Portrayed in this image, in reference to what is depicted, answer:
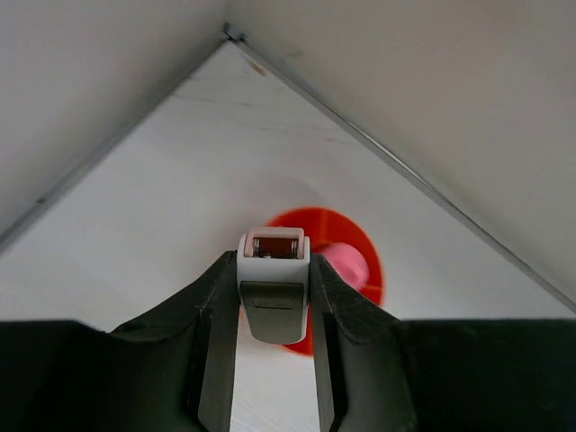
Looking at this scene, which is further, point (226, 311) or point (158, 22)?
point (158, 22)

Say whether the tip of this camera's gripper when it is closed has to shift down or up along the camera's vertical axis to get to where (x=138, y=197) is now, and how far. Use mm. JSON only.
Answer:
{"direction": "up", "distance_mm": 43}

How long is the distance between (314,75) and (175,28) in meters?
0.202

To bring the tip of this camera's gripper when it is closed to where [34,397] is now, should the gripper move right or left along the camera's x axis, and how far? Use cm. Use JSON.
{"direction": "left", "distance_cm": 1.6}

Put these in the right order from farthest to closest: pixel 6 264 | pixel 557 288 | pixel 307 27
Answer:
pixel 557 288, pixel 307 27, pixel 6 264

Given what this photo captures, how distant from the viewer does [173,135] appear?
1.441 ft

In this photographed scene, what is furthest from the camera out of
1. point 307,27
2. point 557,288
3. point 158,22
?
point 557,288

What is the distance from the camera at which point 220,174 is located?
44.5cm

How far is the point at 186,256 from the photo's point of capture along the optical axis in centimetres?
40.4

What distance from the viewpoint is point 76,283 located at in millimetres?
362

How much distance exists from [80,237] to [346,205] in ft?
1.070

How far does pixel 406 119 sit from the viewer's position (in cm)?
49.7

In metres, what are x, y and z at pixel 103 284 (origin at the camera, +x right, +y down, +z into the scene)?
(-0.197, 0.067, 0.369)

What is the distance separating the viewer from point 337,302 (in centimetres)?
8.6

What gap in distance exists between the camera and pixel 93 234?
38.0cm

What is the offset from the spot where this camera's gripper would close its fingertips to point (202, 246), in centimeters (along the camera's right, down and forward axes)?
(-9.8, 1.3, 26.4)

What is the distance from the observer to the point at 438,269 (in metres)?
0.511

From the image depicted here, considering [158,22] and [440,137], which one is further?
[440,137]

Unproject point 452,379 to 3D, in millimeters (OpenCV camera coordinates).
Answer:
(14, 14, 31)

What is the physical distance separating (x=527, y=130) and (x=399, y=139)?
6.72 inches

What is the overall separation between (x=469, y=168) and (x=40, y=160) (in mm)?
539

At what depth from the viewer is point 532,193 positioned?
1.557ft

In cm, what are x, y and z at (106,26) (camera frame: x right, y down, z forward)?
(-17.6, -18.6, 33.3)

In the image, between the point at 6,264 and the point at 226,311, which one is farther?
the point at 6,264

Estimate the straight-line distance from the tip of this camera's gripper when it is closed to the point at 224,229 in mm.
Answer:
287

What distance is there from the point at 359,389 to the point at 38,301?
413 millimetres

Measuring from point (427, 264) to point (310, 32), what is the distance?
361 millimetres
